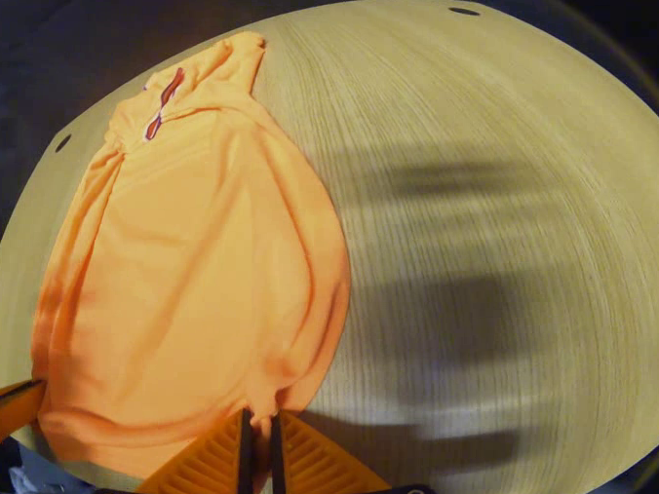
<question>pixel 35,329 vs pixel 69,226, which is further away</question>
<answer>pixel 69,226</answer>
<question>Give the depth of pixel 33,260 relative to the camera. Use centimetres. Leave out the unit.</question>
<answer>25.9</answer>
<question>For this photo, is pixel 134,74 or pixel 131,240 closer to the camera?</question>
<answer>pixel 131,240</answer>
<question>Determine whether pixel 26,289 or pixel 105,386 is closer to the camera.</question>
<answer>pixel 105,386</answer>
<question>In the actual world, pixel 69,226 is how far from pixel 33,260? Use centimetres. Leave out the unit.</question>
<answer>12.7</answer>
